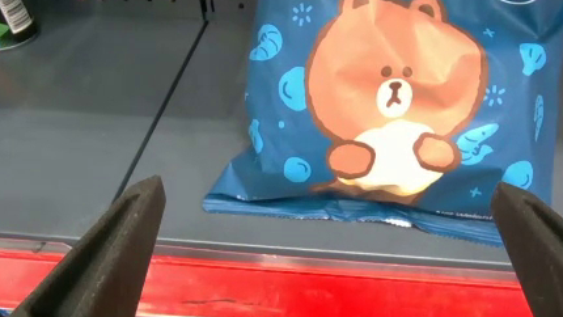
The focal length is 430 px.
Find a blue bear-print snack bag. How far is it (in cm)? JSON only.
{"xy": [409, 56], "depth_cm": 17.2}
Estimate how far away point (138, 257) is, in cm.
10.1
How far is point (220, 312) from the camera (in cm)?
22.8
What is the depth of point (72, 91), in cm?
32.5
